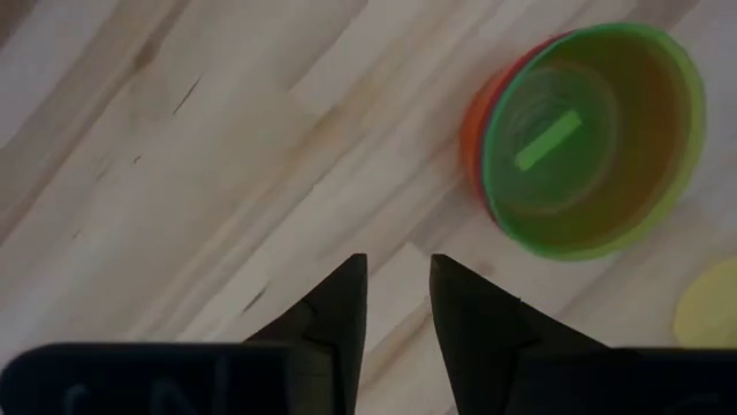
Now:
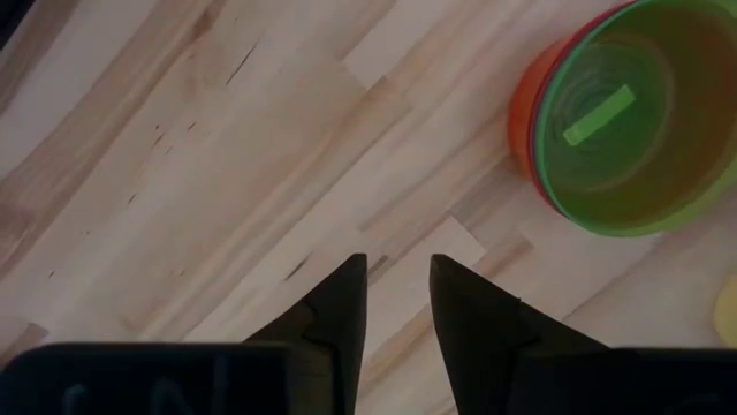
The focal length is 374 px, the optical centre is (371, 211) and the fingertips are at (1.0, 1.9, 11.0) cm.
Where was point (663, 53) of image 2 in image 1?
[604, 79]
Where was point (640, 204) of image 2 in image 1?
[589, 228]
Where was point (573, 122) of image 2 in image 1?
[524, 146]
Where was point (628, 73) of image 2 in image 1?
[573, 98]
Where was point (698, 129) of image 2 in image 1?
[640, 153]
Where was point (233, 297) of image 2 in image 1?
[191, 330]
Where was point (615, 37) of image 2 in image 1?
[558, 64]
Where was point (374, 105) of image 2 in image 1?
[327, 132]
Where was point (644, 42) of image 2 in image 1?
[586, 68]
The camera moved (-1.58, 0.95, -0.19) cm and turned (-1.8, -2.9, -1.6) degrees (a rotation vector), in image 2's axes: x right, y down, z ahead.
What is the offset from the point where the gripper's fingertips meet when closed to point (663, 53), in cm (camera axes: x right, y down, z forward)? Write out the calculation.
Same point in image 1: (604, 79)
Lens distortion: small
Without the rotation = (604, 79) rotated by (1.8, 2.9, 1.6) degrees = (638, 68)
Disparity in x = 638 - 663 = -25 px
Pixels from centre = 638 - 371 = 267 px
Depth = (focal length × move right - pixels from centre × move ahead) / disparity = (374 × (-1.58) - 267 × (-0.19)) / (-25) = (-590.92 - (-50.73)) / (-25) = -540.19 / (-25) = 21.6 cm
Right of the camera ≈ 17.2 cm
Down from the camera ≈ -9.2 cm
From the fingertips = (right, down, depth) - fingertips = (17.2, -9.2, 21.6) - (1.0, 1.9, 11.0) = (16.2, -11.1, 10.6) cm
Between the fingers? no
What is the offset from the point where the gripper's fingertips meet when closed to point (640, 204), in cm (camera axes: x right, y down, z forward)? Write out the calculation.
Same point in image 1: (589, 228)
Lens distortion: small
Without the rotation = (589, 228) rotated by (1.8, 2.9, 1.6) degrees = (614, 223)
Disparity in x = 614 - 640 = -26 px
Pixels from centre = 614 - 371 = 243 px
Depth = (focal length × move right - pixels from centre × move ahead) / disparity = (374 × (-1.58) - 243 × (-0.19)) / (-26) = (-590.92 - (-46.17)) / (-26) = -544.75 / (-26) = 21.0 cm
Right of the camera ≈ 15.3 cm
Down from the camera ≈ -0.4 cm
From the fingertips = (right, down, depth) - fingertips = (15.3, -0.4, 21.0) - (1.0, 1.9, 11.0) = (14.3, -2.3, 10.0) cm
Between the fingers? no
